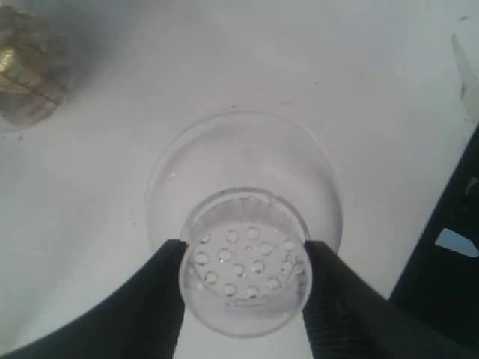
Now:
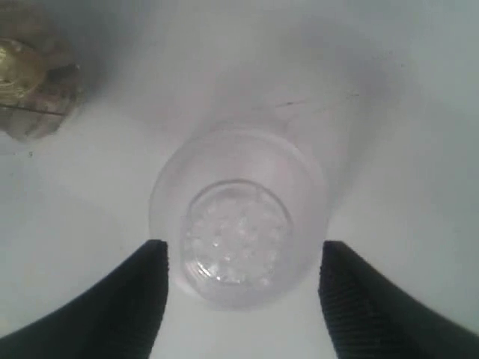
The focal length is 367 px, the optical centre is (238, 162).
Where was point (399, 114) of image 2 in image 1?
[313, 119]
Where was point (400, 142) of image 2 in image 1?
[314, 140]
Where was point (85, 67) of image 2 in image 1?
[71, 70]
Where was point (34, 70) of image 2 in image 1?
[38, 68]
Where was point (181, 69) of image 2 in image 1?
[149, 77]
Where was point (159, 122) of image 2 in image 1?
[130, 116]
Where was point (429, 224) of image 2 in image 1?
[335, 201]
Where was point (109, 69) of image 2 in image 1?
[91, 73]
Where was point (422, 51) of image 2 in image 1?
[330, 74]
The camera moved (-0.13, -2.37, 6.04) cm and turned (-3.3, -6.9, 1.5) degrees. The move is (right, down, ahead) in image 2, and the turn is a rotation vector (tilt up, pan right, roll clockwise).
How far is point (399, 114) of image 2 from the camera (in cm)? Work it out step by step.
Match in image 1: (313, 119)
Lens distortion: small
Corrected for the turn = (313, 119) rotated by (3.3, 6.9, -1.5) degrees = (360, 93)
Disparity in x = 360 − 399 = -39 px
Pixels from centre = 360 − 238 = 122 px
Depth = (focal length × move right − pixels from centre × move ahead) / disparity = (367 × (-0.13) − 122 × 6.04) / (-39) = (-47.71 − 736.88) / (-39) = -784.59 / (-39) = 20.1 cm
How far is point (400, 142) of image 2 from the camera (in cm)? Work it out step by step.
Match in image 1: (314, 140)
Lens distortion: small
Corrected for the turn = (314, 140) rotated by (3.3, 6.9, -1.5) degrees = (361, 115)
Disparity in x = 361 − 400 = -39 px
Pixels from centre = 361 − 238 = 123 px
Depth = (focal length × move right − pixels from centre × move ahead) / disparity = (367 × (-0.13) − 123 × 6.04) / (-39) = (-47.71 − 742.92) / (-39) = -790.63 / (-39) = 20.3 cm
